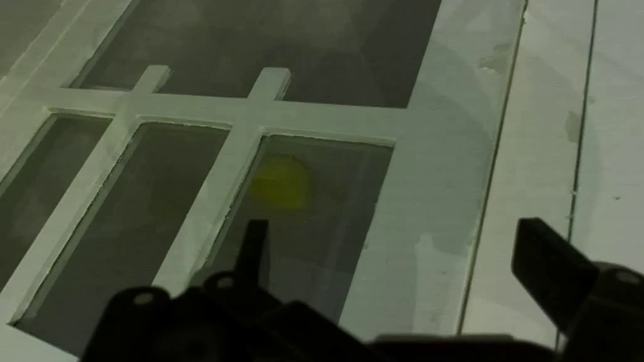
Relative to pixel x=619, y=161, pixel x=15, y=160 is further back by 159 mm.
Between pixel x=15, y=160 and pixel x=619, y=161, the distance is 491 mm.
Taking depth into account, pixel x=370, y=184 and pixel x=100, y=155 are 234 mm apart.
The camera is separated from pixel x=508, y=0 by 330 mm.
